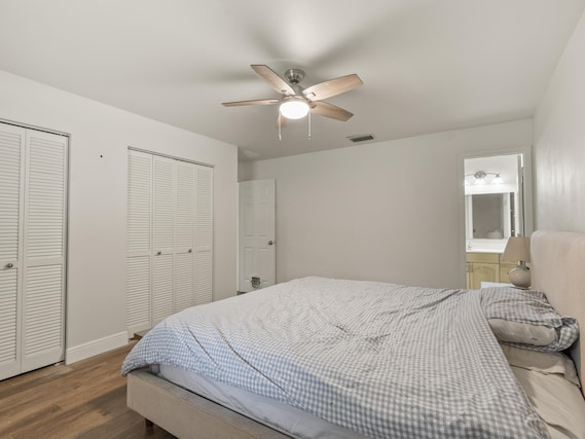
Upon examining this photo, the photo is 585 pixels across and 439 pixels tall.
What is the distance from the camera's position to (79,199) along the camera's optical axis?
109 inches

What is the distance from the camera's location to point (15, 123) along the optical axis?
2.44m

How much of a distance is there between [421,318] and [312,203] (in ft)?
9.97

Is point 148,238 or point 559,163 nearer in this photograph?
point 559,163

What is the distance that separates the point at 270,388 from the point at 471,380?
0.77 m

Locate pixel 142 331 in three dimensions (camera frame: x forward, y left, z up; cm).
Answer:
(329, 160, -120)

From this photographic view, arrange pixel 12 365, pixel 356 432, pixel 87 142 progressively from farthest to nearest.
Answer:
pixel 87 142, pixel 12 365, pixel 356 432

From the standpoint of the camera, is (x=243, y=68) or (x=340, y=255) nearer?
(x=243, y=68)

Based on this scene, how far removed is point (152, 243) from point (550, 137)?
12.5 feet

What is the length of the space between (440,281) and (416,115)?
6.45 feet

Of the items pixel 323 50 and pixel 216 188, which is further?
pixel 216 188

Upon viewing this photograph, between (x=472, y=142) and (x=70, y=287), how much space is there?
14.4ft

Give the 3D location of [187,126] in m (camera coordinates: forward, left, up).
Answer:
(3.58, 1.22, 1.08)

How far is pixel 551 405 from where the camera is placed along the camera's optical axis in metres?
1.09

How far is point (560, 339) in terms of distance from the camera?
1.35 meters

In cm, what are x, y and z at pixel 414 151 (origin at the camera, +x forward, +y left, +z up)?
(392, -158, 88)

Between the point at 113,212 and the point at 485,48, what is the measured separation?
11.0 feet

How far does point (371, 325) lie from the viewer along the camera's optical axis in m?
1.75

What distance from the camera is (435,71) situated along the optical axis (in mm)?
2299

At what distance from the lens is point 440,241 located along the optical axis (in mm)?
3718

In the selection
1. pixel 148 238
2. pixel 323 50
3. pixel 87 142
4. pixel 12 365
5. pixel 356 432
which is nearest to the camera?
pixel 356 432

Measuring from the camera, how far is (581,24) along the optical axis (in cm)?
165

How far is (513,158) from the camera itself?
4.38m
